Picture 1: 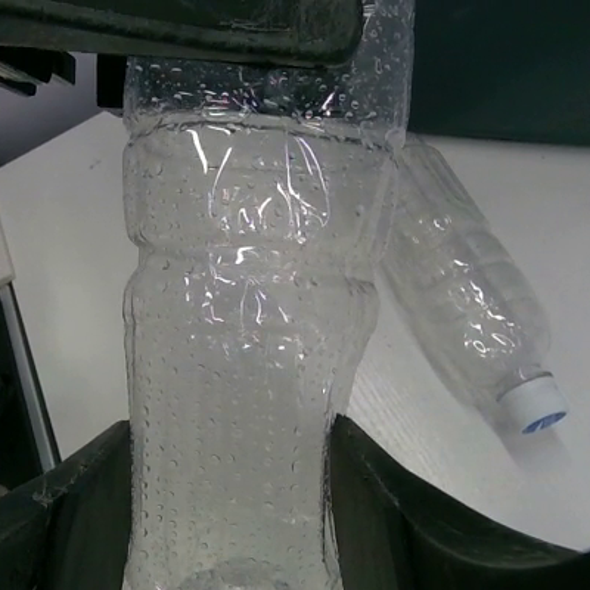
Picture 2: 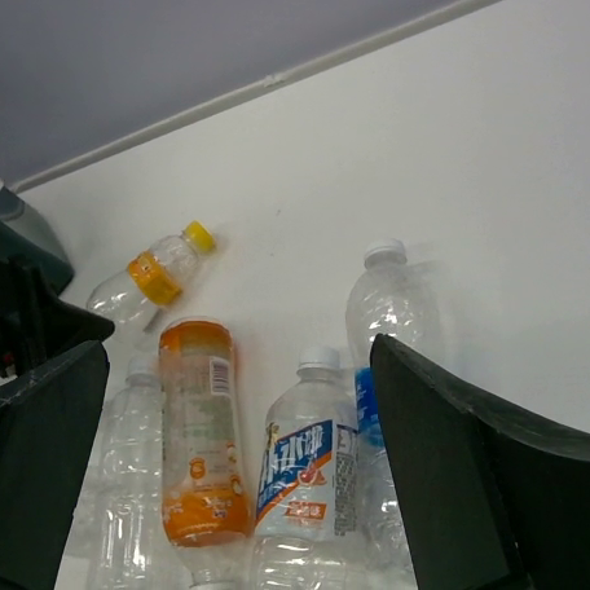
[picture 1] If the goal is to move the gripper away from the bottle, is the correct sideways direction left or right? left
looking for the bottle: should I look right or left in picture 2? left
